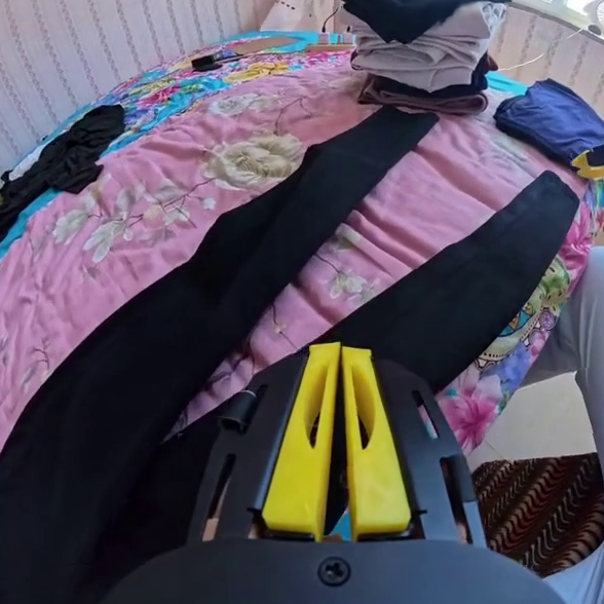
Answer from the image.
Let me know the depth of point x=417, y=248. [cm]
Approximately 33 cm.

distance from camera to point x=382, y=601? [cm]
Estimated at 3 cm.

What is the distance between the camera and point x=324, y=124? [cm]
52 cm, roughly.

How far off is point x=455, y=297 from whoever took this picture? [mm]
It's roughly 282 mm from the lens.

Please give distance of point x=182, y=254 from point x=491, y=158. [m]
Roughly 0.53 m.

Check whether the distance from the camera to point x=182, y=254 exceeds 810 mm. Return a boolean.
False

